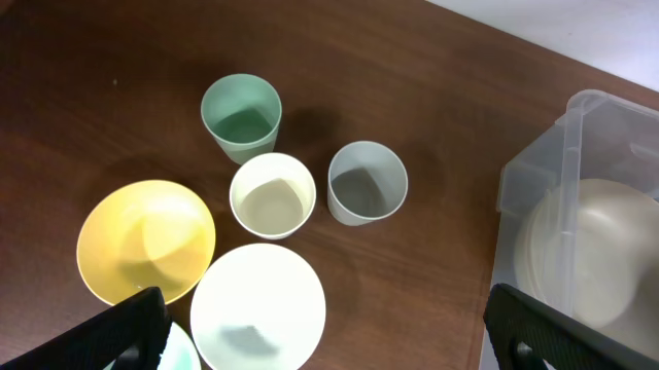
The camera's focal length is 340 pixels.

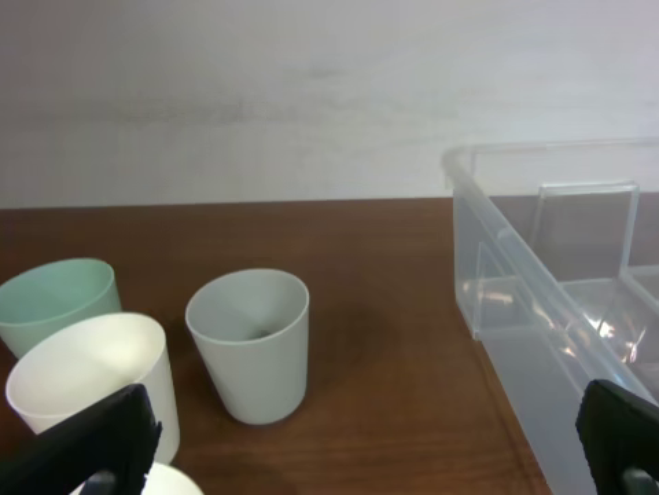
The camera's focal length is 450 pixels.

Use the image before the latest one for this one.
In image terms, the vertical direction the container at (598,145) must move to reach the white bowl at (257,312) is down.
